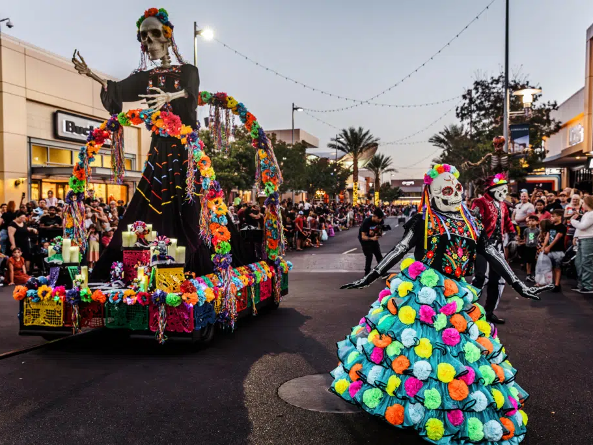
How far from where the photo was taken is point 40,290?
20.2 feet

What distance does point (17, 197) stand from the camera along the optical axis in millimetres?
21226

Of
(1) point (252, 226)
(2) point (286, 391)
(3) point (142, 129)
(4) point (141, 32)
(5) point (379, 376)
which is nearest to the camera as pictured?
(5) point (379, 376)

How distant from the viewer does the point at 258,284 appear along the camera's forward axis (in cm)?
766

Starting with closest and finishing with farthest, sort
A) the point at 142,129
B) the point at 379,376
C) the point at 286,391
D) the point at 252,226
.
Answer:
1. the point at 379,376
2. the point at 286,391
3. the point at 252,226
4. the point at 142,129

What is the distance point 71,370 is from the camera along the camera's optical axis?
5383 millimetres

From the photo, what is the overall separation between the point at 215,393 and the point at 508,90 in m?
17.7

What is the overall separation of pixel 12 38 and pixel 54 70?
2.15m

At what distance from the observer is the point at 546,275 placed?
1095 centimetres

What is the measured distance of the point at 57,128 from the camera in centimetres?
2313

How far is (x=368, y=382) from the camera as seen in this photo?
3786 millimetres

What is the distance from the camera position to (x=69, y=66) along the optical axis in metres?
24.1

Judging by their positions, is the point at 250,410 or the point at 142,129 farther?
the point at 142,129

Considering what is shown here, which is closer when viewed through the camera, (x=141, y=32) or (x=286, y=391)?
(x=286, y=391)

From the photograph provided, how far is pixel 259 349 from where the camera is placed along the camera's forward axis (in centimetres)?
617

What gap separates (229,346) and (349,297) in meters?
3.79

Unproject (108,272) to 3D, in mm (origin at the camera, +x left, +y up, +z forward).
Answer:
(2441, -642, 7122)

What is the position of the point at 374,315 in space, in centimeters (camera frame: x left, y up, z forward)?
(-56, -67, 395)

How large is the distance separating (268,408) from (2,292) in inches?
325

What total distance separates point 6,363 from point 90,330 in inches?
57.1

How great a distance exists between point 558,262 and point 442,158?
28.6 metres

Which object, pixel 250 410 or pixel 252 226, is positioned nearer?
pixel 250 410

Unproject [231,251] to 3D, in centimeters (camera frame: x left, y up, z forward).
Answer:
(91, -41, 767)
